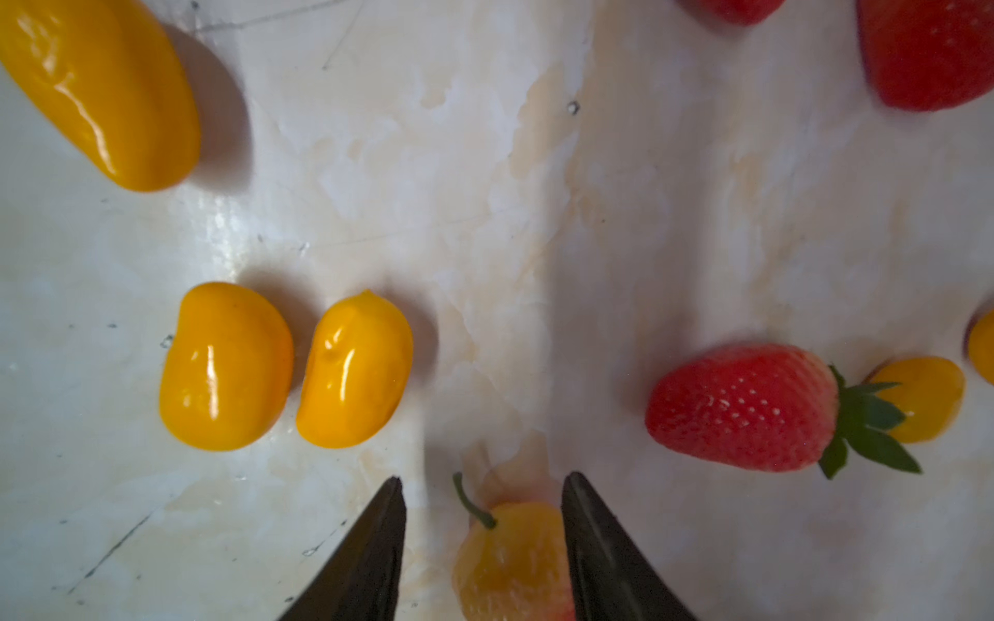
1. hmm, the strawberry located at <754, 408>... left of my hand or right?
right
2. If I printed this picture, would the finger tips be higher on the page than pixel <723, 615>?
yes
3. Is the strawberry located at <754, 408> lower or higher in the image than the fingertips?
higher
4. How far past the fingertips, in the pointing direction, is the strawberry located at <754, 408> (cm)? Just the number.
1.7
